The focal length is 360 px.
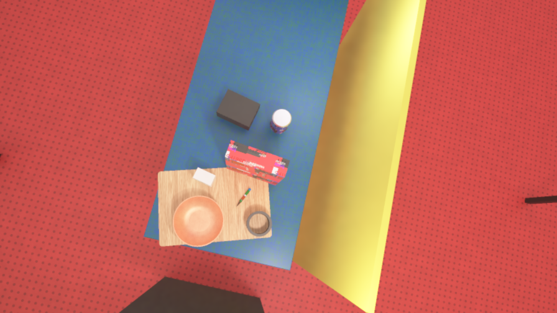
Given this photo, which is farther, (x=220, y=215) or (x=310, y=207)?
(x=310, y=207)

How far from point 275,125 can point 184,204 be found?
449 millimetres

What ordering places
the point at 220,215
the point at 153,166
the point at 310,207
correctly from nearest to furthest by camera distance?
the point at 220,215, the point at 310,207, the point at 153,166

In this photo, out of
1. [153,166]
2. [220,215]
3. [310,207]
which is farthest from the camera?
[153,166]

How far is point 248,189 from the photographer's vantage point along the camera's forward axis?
1.397 metres

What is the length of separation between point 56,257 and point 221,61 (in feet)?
5.145

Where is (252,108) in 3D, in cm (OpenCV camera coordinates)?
(-10.4, -18.9, 140.5)

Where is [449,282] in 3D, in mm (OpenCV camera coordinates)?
(1120, 827, 2338)

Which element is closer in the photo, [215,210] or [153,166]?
[215,210]

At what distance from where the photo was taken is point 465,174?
8.162 feet

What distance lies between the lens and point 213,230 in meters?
1.346

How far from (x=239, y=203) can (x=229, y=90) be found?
442 mm

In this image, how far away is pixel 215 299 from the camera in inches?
73.58

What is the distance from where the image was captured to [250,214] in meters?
1.340

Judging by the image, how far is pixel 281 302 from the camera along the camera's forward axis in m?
2.194

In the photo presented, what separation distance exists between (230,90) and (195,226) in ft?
1.779

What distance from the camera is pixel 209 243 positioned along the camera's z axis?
1.306m

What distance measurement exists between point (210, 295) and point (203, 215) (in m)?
0.777

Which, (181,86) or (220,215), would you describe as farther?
(181,86)

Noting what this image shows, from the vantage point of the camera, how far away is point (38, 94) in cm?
224.4

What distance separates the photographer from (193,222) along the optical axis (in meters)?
1.354

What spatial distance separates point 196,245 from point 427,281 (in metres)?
1.697

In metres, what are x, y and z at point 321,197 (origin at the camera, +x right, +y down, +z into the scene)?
(0.207, 0.198, 1.741)
